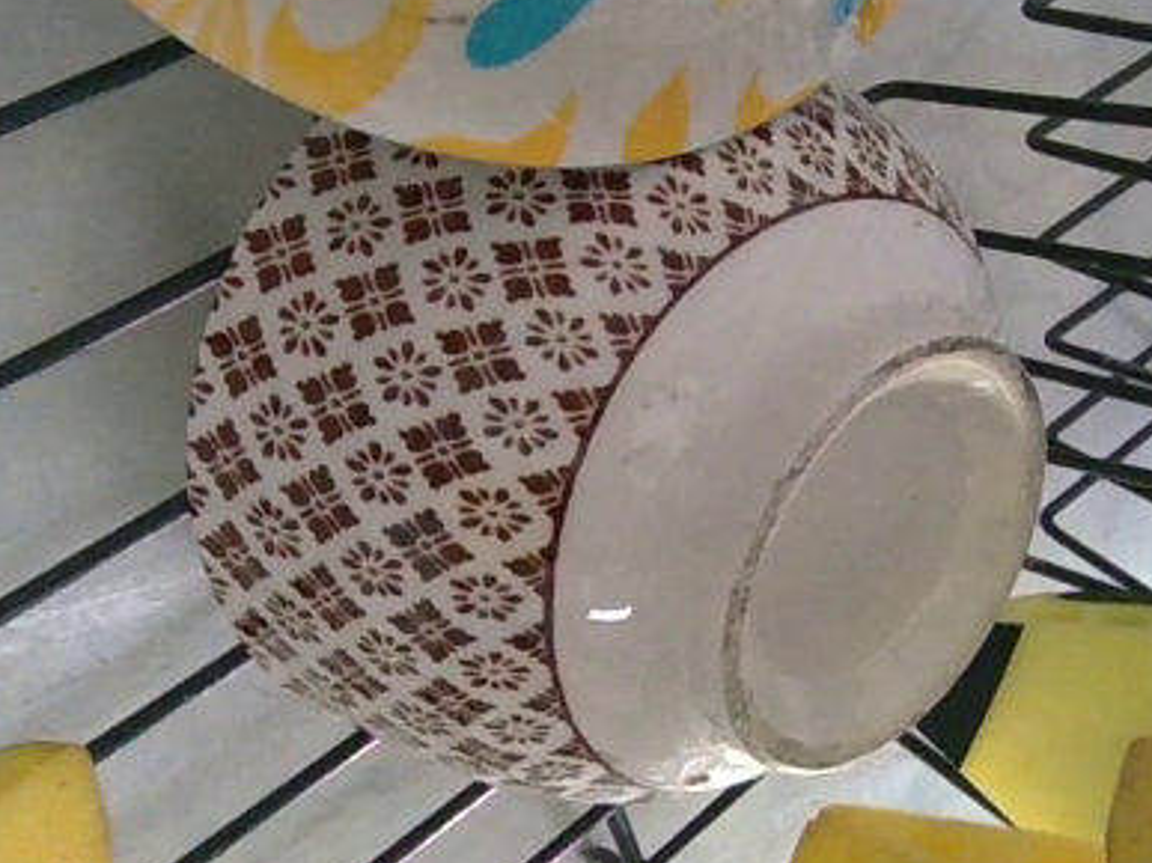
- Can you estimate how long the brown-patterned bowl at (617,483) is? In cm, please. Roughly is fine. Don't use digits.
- nine centimetres
